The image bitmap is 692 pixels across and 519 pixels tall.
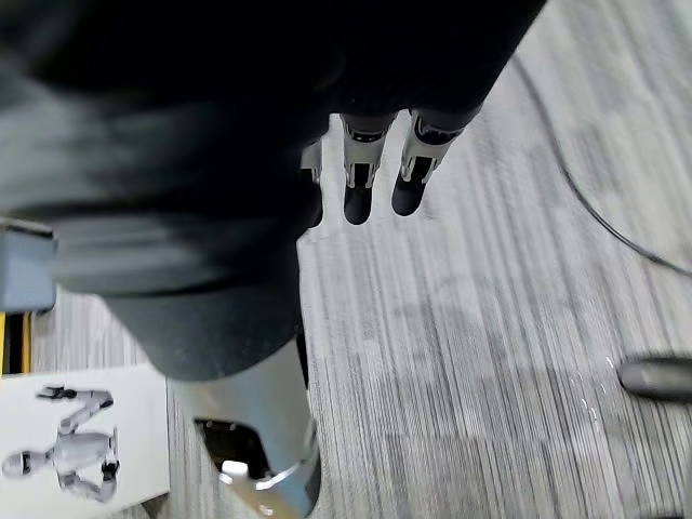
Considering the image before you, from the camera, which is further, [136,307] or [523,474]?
[523,474]

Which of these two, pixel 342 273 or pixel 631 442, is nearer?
pixel 631 442

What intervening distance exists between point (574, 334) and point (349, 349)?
1.407 feet

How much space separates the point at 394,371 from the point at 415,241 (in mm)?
282

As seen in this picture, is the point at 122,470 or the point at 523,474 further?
the point at 122,470

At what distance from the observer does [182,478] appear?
1024 millimetres

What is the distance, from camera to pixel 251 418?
77 millimetres

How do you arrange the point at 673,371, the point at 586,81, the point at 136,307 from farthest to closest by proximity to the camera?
the point at 586,81 → the point at 673,371 → the point at 136,307

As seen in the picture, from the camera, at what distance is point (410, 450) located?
2.147 feet

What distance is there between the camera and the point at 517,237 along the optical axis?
0.619m

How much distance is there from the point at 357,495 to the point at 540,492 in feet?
1.138

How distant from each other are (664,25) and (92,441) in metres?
1.638

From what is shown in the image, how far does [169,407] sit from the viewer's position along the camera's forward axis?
111.9 centimetres

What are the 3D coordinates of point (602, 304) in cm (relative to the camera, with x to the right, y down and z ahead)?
(44.5, 5.7, 54.7)

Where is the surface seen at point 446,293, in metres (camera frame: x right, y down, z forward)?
(0.222, 0.046, 0.665)

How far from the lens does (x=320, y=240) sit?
83.7 centimetres

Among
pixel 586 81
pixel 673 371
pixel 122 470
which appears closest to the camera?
pixel 673 371

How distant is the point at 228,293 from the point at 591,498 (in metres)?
0.710

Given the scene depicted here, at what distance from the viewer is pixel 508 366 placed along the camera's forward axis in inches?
23.41

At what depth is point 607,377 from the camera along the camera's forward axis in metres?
0.527

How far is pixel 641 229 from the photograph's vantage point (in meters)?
0.540

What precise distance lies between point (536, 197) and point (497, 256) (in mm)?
130

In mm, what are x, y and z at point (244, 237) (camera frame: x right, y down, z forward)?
(-16, -6, 57)
